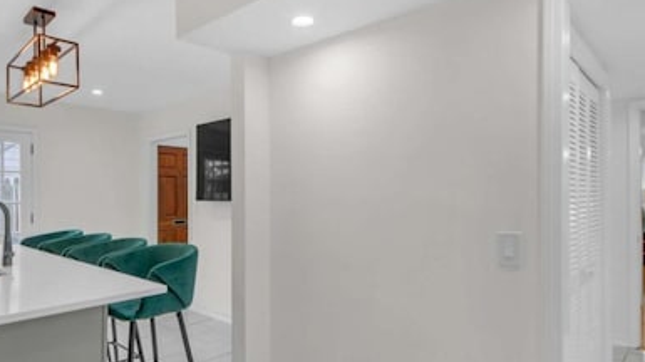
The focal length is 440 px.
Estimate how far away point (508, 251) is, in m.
1.678
